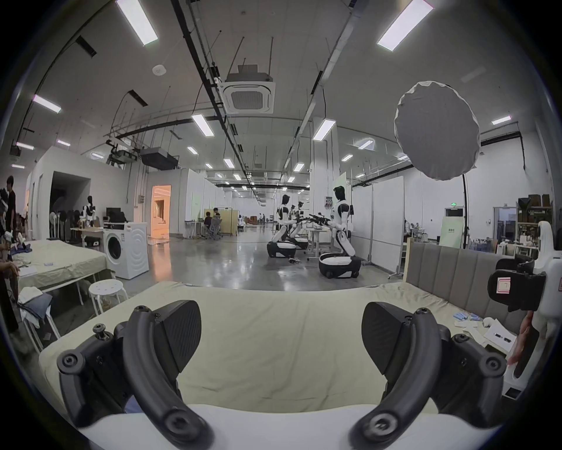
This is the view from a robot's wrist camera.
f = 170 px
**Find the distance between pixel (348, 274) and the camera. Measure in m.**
About 2.61m

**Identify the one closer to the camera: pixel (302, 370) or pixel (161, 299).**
Pixel (302, 370)

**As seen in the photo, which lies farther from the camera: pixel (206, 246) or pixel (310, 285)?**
Pixel (206, 246)

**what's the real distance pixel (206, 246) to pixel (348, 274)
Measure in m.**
About 4.57m

